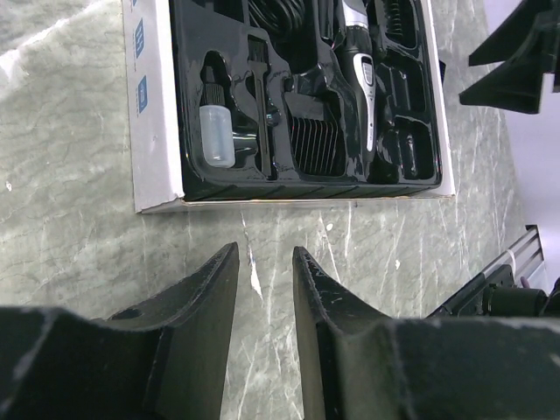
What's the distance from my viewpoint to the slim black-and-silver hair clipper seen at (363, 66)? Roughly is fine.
~0.27 metres
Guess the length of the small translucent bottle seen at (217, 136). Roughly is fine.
~0.05 metres
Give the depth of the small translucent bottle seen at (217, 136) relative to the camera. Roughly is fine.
~0.18 metres
